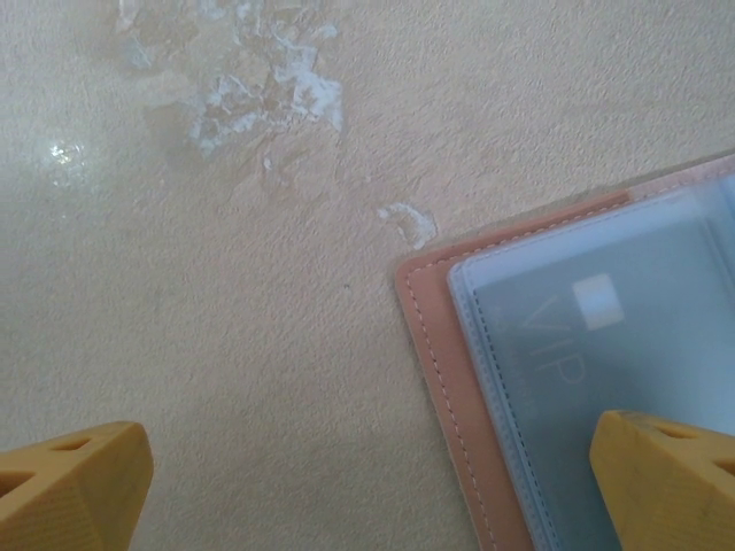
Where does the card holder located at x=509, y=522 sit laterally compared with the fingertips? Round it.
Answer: Right 3 cm
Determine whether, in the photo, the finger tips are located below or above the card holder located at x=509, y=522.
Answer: Above
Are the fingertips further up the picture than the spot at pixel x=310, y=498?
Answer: Yes
